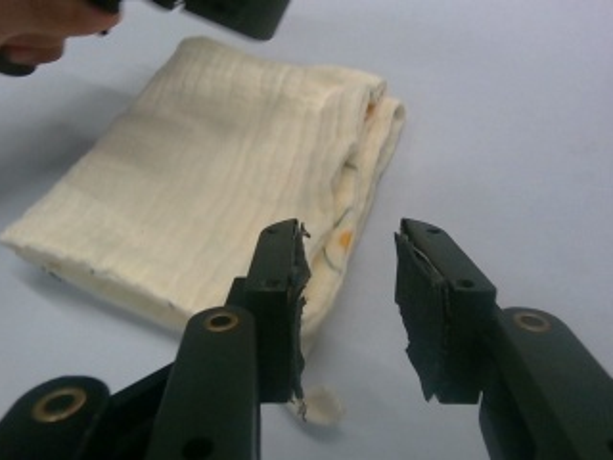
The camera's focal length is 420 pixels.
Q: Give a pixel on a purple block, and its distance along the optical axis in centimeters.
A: I don't see the purple block anywhere in the frame.
Q: Depth reading at the cloth at (215, 161)? Use a full sentence.
A: The camera sees the cloth at (215, 161) at a depth of 20.8 cm.
Q: Check whether the distance from the camera to pixel (261, 81) is below 51 cm.
A: Yep.
